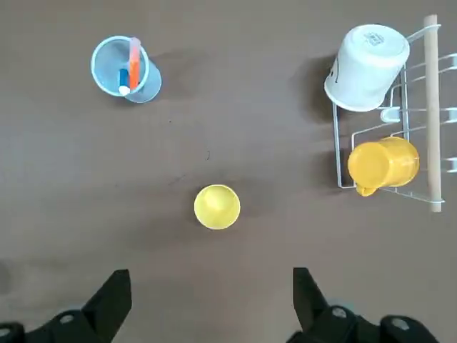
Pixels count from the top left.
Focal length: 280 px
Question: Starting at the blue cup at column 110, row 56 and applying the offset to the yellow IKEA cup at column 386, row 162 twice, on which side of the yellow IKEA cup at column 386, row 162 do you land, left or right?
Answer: right

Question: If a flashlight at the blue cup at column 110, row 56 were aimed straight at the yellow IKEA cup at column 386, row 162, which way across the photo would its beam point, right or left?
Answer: right

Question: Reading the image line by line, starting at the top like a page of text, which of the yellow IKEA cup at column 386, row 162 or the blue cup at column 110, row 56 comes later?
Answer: the yellow IKEA cup

